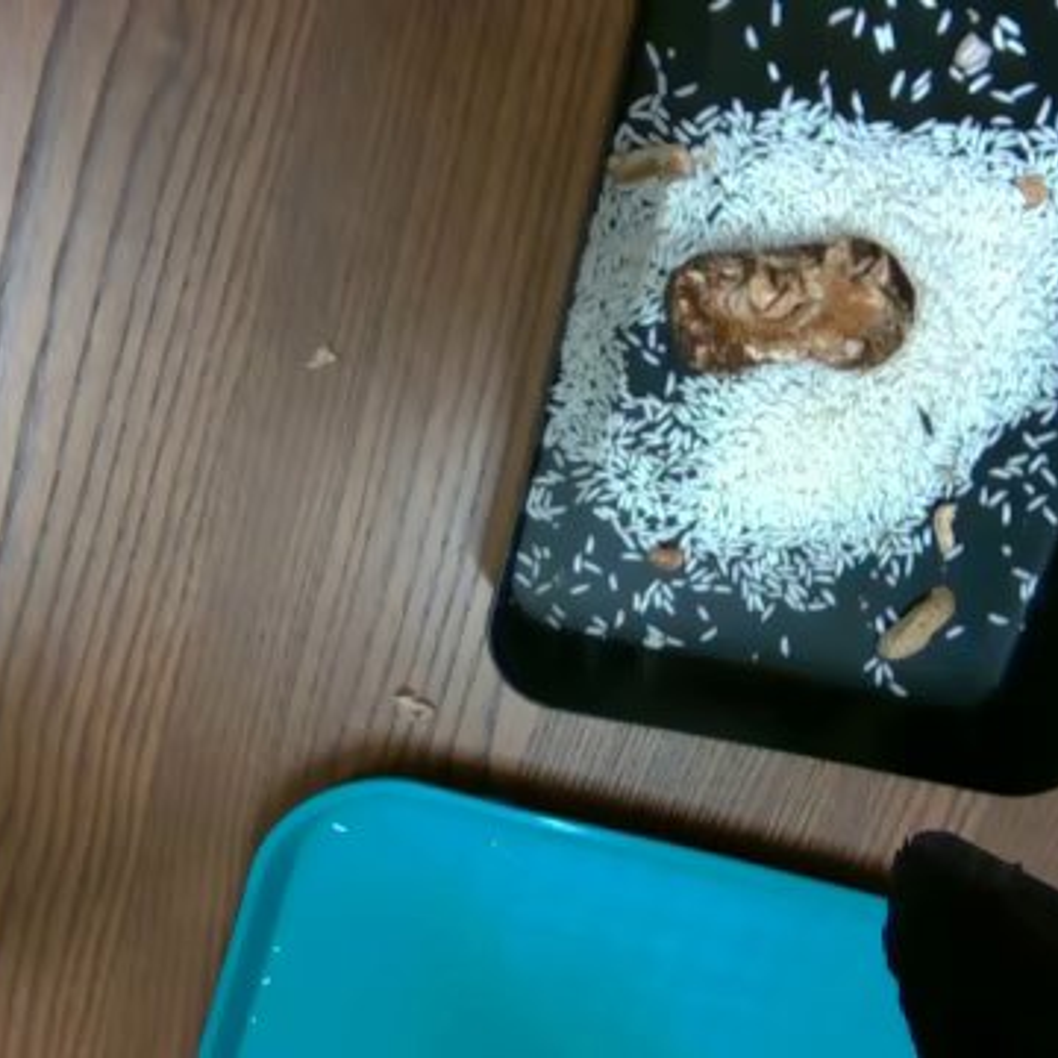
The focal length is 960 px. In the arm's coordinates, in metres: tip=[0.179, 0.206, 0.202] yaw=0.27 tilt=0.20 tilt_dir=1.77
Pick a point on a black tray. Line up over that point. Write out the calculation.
Black tray: at (1006, 730)
Where the gripper would land: (427, 467)
Error right in the picture ≈ 0.188 m
Error up in the picture ≈ -0.081 m
Picture right, in the arm's axes = (cos(yaw), sin(yaw)) = (cos(0.27), sin(0.27)) = (0.964, 0.267)
Picture up, in the arm's axes = (-sin(yaw), cos(yaw)) = (-0.267, 0.964)
Move = error right * picture right + error up * picture up = 0.188 * (0.964, 0.267) + (-0.081) * (-0.267, 0.964) = (0.203, -0.028) m
Target = tip + move = (0.179, 0.206) + (0.203, -0.028) = (0.382, 0.178) m
Length of the move = sqrt(0.203^2 + (-0.028)^2) = 0.205 m
Lined up to begin with (within 0.02 m)? 0.205 >= 0.02, so no
